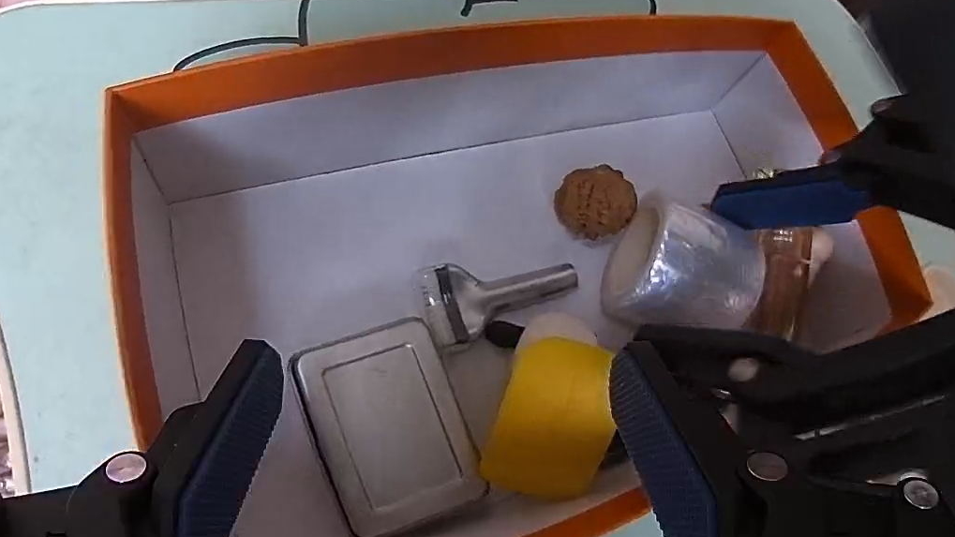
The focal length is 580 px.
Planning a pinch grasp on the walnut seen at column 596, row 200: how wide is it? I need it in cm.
2.8 cm

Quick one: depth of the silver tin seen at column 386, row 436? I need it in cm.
14.2 cm

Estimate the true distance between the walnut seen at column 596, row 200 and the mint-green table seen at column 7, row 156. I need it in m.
0.218 m

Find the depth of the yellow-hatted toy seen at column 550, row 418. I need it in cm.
12.7 cm

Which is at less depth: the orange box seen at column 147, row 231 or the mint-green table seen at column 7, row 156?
The orange box

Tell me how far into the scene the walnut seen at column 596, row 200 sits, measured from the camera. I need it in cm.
18.9 cm

